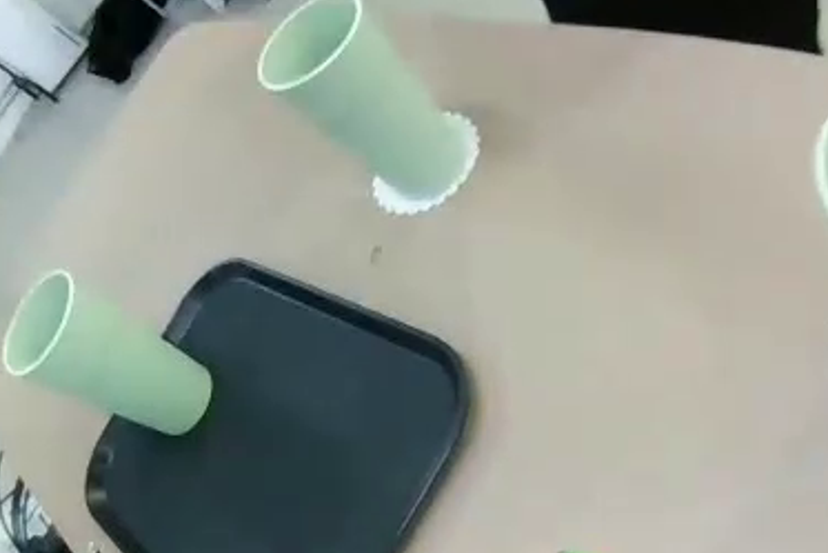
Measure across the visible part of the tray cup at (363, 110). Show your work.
True size ≈ 7.1 cm
Endpoints: (335, 139), (407, 67)
Size in pixels = √((407 − 335)² + (139 − 67)²) = 102 px
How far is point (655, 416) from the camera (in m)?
0.42
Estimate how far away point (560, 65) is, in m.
0.57
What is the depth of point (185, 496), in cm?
63.4
